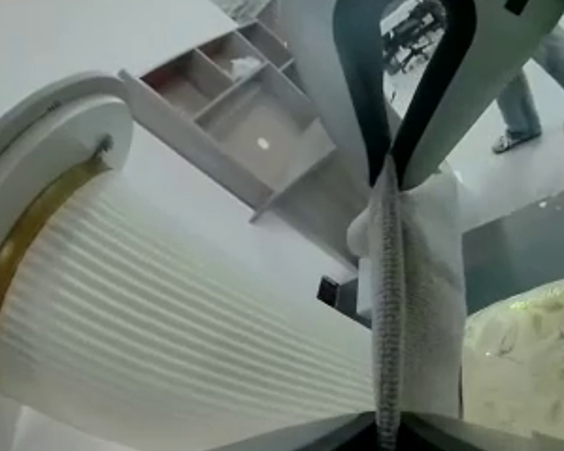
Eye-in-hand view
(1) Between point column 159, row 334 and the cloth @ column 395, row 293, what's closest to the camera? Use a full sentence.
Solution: When point column 159, row 334 and the cloth @ column 395, row 293 are compared by distance to the camera, the closer is the cloth @ column 395, row 293.
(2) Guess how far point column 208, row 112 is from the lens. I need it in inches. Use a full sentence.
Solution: Point column 208, row 112 lies at roughly 42.7 inches from the camera.
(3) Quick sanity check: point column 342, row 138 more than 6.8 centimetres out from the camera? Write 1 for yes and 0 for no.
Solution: 1
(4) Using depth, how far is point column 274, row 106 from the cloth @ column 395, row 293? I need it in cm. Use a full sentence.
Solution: A string stretched from point column 274, row 106 to the cloth @ column 395, row 293 would measure 145.3 centimetres.
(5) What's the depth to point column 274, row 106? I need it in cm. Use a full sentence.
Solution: Measured from the camera, point column 274, row 106 is 142.5 centimetres away.
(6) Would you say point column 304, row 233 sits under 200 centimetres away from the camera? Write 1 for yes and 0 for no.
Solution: 1
